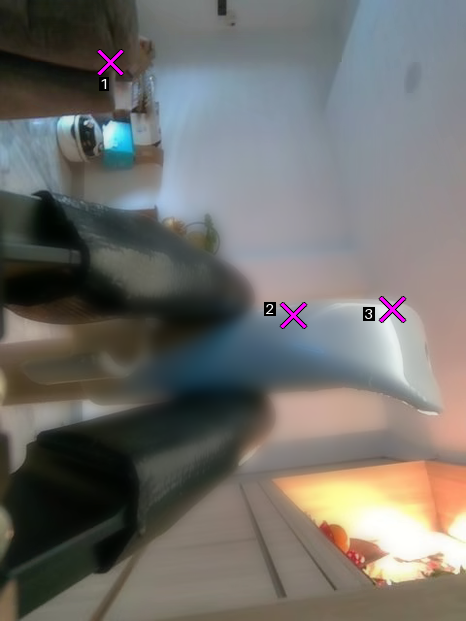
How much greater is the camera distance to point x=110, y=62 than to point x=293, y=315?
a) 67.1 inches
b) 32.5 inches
b) 32.5 inches
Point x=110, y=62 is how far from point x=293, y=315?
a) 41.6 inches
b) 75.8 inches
a) 41.6 inches
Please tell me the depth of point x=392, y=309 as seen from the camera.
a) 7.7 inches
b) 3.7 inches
b) 3.7 inches
